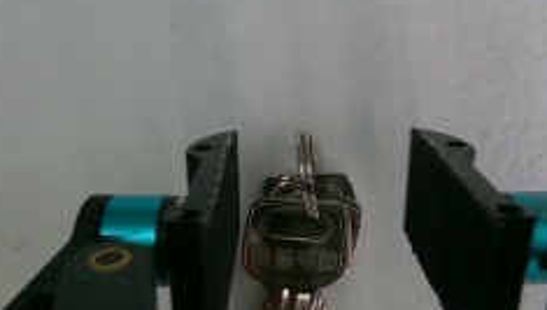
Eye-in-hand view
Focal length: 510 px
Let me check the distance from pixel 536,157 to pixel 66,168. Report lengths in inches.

It comes to 4.6 in.

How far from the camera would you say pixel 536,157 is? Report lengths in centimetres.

I'd estimate 12.6 cm.

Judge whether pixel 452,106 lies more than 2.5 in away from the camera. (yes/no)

yes

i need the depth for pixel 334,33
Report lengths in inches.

Depth: 5.0 in.

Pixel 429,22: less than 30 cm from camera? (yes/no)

yes

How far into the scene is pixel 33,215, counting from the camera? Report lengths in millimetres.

Roughly 127 mm from the viewpoint.

